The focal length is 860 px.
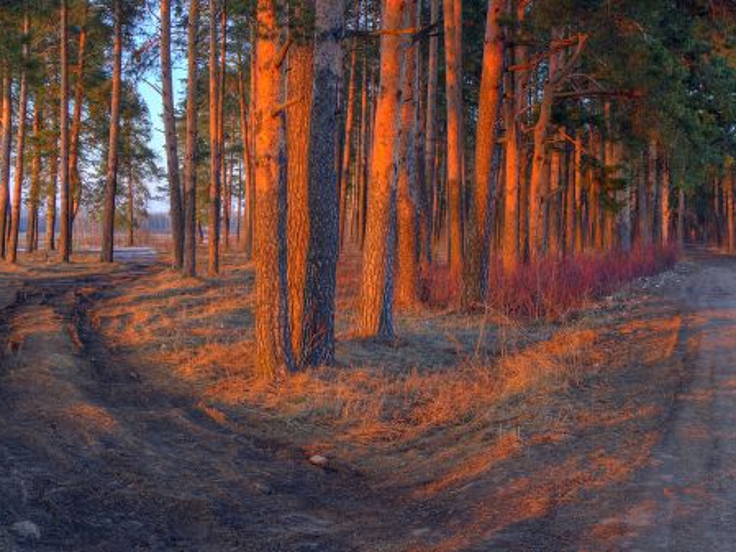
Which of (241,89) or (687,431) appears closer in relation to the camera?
(687,431)

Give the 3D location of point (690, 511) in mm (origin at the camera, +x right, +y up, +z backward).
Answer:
(1856, -1357, -4861)

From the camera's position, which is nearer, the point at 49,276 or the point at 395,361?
the point at 395,361

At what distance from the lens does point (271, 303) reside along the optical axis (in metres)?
9.96

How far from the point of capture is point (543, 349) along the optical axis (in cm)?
1190

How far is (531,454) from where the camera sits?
6.48 metres

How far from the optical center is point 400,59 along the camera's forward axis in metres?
13.3

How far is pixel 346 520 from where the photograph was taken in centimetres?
566

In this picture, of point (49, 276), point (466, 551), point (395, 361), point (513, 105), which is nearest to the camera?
point (466, 551)

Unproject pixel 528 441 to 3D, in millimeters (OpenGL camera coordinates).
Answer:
(1288, -1327, -6818)

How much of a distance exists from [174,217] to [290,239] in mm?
16153

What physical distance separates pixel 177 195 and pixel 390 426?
18.3m

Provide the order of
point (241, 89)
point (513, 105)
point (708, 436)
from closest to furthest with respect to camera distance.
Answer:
point (708, 436) → point (513, 105) → point (241, 89)

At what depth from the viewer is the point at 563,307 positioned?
57.5ft

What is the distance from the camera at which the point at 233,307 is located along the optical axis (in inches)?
673

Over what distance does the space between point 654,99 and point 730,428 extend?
49.5 feet

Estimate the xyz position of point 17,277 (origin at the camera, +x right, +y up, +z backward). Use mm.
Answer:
(-9873, -47, -24419)

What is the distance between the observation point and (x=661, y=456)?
19.7 feet

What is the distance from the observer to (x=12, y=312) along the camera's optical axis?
53.7 ft

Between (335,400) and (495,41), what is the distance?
9363 millimetres

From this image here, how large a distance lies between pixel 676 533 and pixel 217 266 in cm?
2315

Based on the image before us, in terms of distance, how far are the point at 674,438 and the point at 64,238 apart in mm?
29580

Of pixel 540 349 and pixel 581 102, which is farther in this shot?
pixel 581 102
